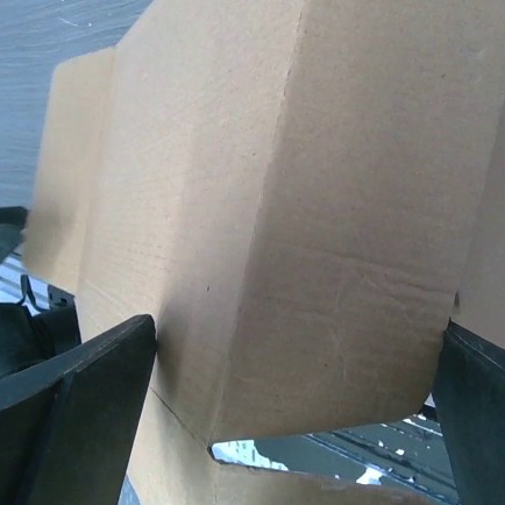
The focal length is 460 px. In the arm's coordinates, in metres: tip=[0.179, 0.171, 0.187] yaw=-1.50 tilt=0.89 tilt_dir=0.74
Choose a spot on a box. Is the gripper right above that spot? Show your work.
Box: pixel (294, 164)
Going straight down, the gripper lands at: (283, 320)
Error right in the picture ≈ 0.022 m
Error up in the picture ≈ 0.050 m
Picture right, in the arm's axes = (cos(yaw), sin(yaw)) = (cos(-1.50), sin(-1.50)) = (0.071, -0.997)
Picture up, in the arm's axes = (-sin(yaw), cos(yaw)) = (0.997, 0.071)
Move = error right · picture right + error up · picture up = 0.022 · (0.071, -0.997) + 0.050 · (0.997, 0.071) = (0.051, -0.018) m
Target = tip + move = (0.179, 0.171) + (0.051, -0.018) = (0.230, 0.153) m
Length of the move = √(0.051² + (-0.018)²) = 0.054 m
Lined up (within 0.02 m)? 0.054 ≥ 0.02, so no
